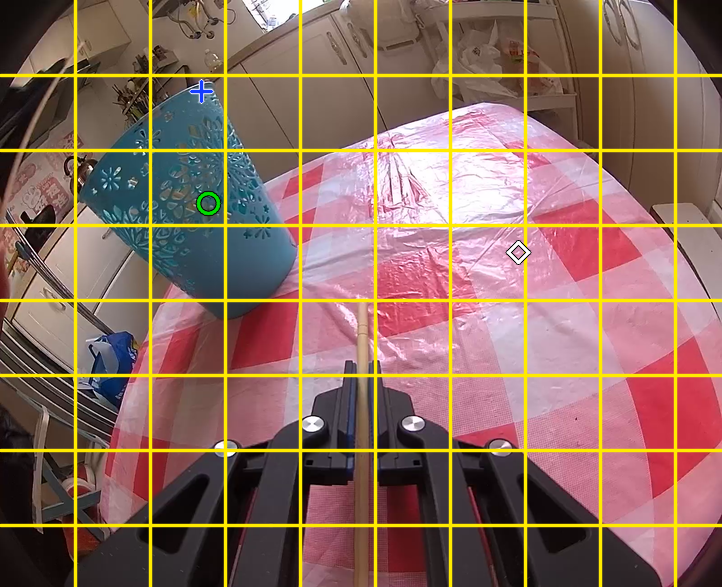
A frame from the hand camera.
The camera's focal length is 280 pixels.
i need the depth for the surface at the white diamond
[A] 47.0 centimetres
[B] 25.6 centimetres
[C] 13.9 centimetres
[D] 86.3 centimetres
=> C
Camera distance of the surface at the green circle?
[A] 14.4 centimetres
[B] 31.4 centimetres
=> A
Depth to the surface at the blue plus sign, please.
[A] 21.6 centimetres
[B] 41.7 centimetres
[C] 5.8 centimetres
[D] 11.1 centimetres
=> D
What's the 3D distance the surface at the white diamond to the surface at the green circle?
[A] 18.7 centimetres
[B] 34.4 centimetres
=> A
